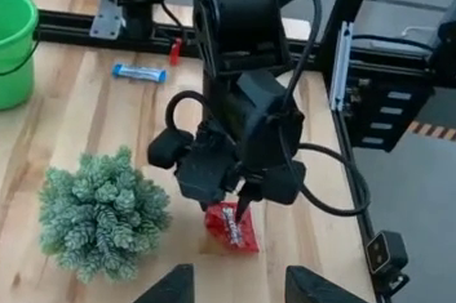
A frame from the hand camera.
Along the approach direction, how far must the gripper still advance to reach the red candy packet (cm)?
41.0
